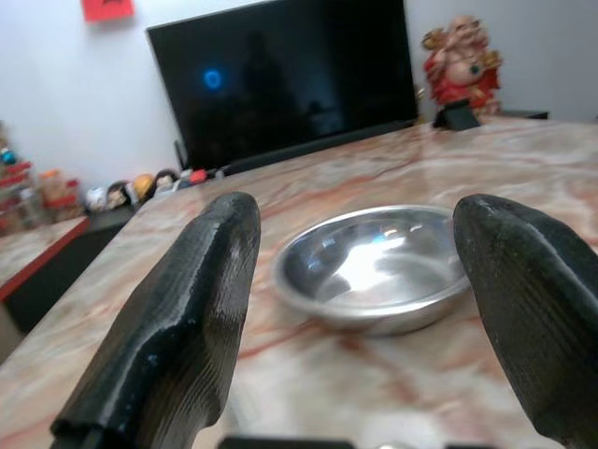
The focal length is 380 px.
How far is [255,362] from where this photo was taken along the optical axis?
0.936 ft

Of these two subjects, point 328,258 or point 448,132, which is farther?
point 448,132

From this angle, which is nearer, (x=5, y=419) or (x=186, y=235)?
(x=186, y=235)

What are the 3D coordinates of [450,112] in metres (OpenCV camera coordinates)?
(0.347, -0.243, 0.850)

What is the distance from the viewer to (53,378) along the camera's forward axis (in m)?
0.332

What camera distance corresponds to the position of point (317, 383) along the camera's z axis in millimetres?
251

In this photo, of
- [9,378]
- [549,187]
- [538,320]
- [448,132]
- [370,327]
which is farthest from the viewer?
[448,132]

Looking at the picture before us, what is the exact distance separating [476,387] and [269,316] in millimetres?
174

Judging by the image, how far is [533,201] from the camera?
41.5 cm

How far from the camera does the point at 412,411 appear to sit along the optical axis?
215mm

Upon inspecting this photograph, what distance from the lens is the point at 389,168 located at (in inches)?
26.78

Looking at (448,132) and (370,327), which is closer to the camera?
(370,327)

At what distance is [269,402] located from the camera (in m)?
0.246

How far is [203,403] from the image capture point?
0.209 ft

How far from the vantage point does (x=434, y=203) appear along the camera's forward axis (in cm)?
48.0

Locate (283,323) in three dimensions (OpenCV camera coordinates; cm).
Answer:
(-1.3, 8.9, 32.1)

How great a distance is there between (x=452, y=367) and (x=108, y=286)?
1.383ft

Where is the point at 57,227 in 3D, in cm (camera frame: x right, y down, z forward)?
(-58.1, 2.0, 89.8)

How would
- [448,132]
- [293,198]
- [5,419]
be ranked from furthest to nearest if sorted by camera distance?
[448,132] → [293,198] → [5,419]

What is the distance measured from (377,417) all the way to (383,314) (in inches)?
2.33

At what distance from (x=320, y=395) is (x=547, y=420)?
19.4 cm

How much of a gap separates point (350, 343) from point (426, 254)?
111 mm
